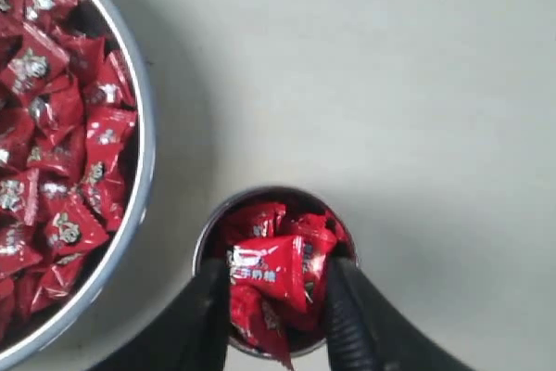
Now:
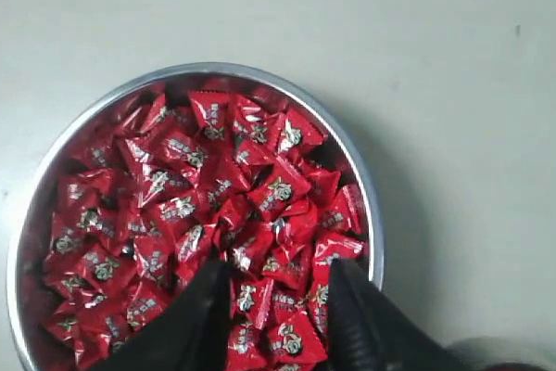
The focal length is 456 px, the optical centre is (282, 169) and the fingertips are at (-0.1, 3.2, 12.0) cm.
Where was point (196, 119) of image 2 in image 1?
out of view
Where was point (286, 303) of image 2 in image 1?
[58, 192]
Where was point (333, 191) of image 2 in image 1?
[100, 62]
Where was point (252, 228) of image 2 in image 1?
[8, 117]
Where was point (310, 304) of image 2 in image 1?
[84, 187]
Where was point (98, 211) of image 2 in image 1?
out of view
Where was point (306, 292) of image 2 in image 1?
[80, 177]
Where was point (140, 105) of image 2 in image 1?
out of view
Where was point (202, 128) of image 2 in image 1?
out of view
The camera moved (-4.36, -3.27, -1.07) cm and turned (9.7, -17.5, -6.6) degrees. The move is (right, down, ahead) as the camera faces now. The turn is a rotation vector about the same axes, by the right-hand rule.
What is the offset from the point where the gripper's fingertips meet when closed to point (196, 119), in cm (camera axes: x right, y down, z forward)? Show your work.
Match in image 1: out of view, so can't triangulate
Depth by eye: about 30.6 cm
Right of the camera = (x - centre x) * depth / focal length = (196 - 282) * 30.6 / 456 = -5.8 cm
Down from the camera = (y - centre y) * depth / focal length = (119 - 169) * 30.6 / 456 = -3.4 cm
Offset = (right, down, depth) - fingertips = (-5.8, -3.4, 30.6) - (-0.1, 3.2, 12.0) = (-5.7, -6.6, 18.6) cm
Would closing now pinch that exact spot? no
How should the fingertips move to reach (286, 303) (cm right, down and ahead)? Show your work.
Match in image 1: (58, 192)
Lens distortion: small
Without the rotation = (58, 192) rotated by (-9.7, 17.5, 6.6) degrees = (205, 249)
Parallax in x = 205 - 286 = -81 px
Pixels from centre = 205 - 282 = -77 px
Depth = (focal length * move right - pixels from centre * move ahead) / parallax = (456 * (-4.36) - (-77) * (-1.07)) / (-81) = (-1988.16 - 82.39) / (-81) = -2070.55 / (-81) = 25.6 cm
Right of the camera = (x - centre x) * depth / focal length = (286 - 282) * 25.6 / 456 = 0.2 cm
Down from the camera = (y - centre y) * depth / focal length = (303 - 169) * 25.6 / 456 = 7.5 cm
Offset = (right, down, depth) - fingertips = (0.2, 7.5, 25.6) - (-0.1, 3.2, 12.0) = (0.3, 4.3, 13.6) cm
Would closing now pinch that exact spot? no
